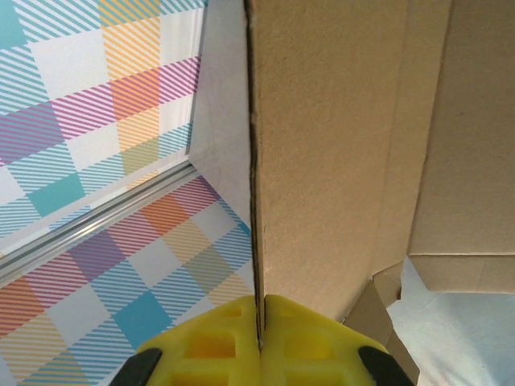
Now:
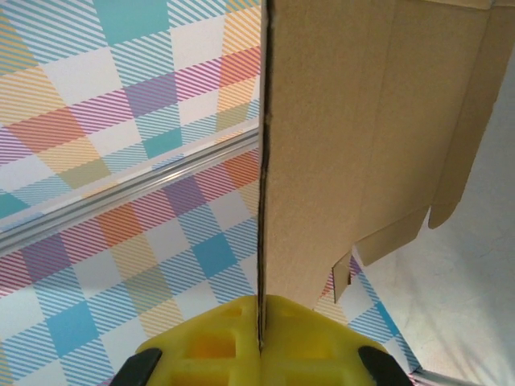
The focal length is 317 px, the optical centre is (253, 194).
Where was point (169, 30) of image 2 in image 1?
[27, 45]
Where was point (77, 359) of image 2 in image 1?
out of view
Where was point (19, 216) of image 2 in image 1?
out of view
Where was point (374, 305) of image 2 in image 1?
hidden
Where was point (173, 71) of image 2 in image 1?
[48, 100]
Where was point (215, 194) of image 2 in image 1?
[135, 246]
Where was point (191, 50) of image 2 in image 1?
[66, 73]
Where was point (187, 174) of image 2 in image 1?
[98, 230]
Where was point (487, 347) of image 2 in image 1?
[459, 354]
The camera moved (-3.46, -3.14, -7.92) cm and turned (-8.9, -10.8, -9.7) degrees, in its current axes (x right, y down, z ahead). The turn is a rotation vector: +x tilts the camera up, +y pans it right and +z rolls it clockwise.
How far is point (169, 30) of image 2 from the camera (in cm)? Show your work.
In image 1: (27, 45)
Lens distortion: small
With the camera's turn undone = (27, 45) rotated by (8.9, 10.8, 9.7) degrees = (122, -32)
Disparity in y = -32 - 30 = -62 px
Pixels from centre = -32 - 194 = -226 px
Depth = (focal length × move down - pixels from centre × move ahead) / disparity = (317 × (-3.14) - (-226) × (-7.92)) / (-62) = (-995.38 - 1789.92) / (-62) = -2785.3 / (-62) = 44.9 cm
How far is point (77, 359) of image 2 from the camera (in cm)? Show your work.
In image 1: out of view, so can't triangulate
Estimated depth ≈ 67.5 cm
